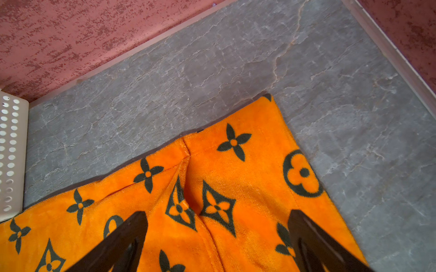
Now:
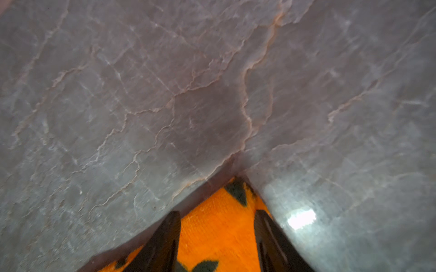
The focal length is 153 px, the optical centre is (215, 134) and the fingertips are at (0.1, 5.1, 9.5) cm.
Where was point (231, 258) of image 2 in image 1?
[258, 133]
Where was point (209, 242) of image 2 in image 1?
[249, 123]
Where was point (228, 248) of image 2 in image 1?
[258, 127]
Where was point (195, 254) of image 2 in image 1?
[241, 127]
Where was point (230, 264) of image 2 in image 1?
[258, 136]
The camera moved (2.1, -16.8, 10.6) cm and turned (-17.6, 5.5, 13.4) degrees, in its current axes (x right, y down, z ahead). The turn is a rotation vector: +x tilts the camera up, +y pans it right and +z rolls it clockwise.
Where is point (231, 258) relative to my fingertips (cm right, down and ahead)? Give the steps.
Same point in image 1: (258, 133)
Lens distortion: small
Corrected for the turn = (258, 133) rotated by (17.6, -5.5, -13.4) degrees = (238, 76)
Parallax in y = 76 - 258 = -182 px
Pixels from centre = 76 - 134 = -58 px
Depth = (focal length × move down - pixels from centre × move ahead) / parallax = (153 × (-16.8) - (-58) × 10.6) / (-182) = (-2570.4 - (-614.8)) / (-182) = -1955.6 / (-182) = 10.7 cm
Right of the camera ≈ 1.1 cm
Down from the camera ≈ 8.1 cm
From the fingertips = (right, down, depth) - fingertips = (1.1, 8.1, 10.7) - (0.1, 5.1, 9.5) = (1.0, 3.0, 1.2) cm
Between the fingers? no
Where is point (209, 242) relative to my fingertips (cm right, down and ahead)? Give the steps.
Same point in image 1: (249, 123)
Lens distortion: small
Corrected for the turn = (249, 123) rotated by (17.6, -5.5, -13.4) degrees = (227, 67)
Parallax in y = 67 - 242 = -175 px
Pixels from centre = 67 - 134 = -67 px
Depth = (focal length × move down - pixels from centre × move ahead) / parallax = (153 × (-16.8) - (-67) × 10.6) / (-175) = (-2570.4 - (-710.2)) / (-175) = -1860.2 / (-175) = 10.6 cm
Right of the camera ≈ -0.4 cm
Down from the camera ≈ 7.0 cm
From the fingertips = (right, down, depth) - fingertips = (-0.4, 7.0, 10.6) - (0.1, 5.1, 9.5) = (-0.5, 1.9, 1.1) cm
Between the fingers? no
